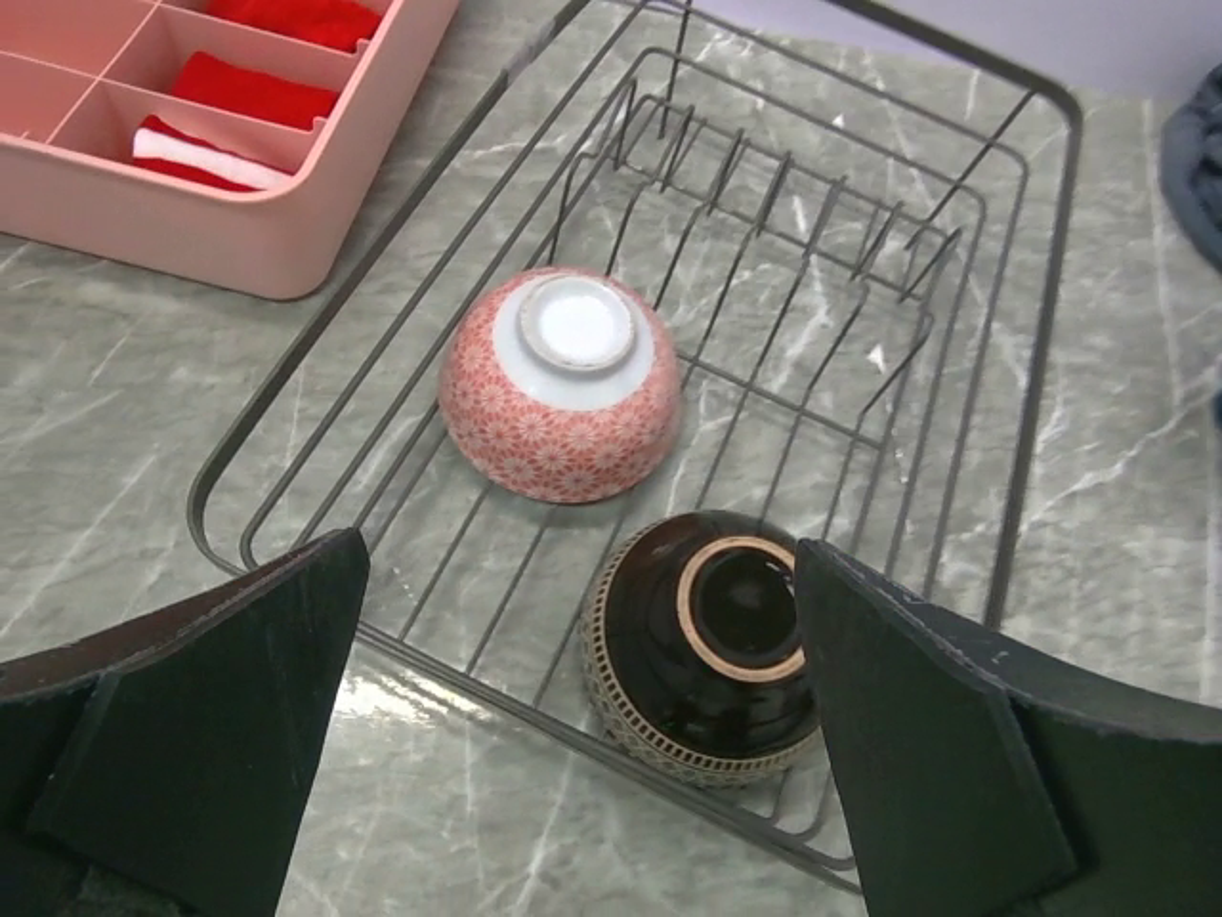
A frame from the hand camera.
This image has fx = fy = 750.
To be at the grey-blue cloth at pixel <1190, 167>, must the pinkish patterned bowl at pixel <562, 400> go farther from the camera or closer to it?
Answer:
farther
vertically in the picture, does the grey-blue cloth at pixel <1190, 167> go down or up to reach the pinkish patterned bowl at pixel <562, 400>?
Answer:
down
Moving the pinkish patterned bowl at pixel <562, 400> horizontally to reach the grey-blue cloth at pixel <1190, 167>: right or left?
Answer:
right
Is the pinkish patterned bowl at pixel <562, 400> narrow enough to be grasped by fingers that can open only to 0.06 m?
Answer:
nope
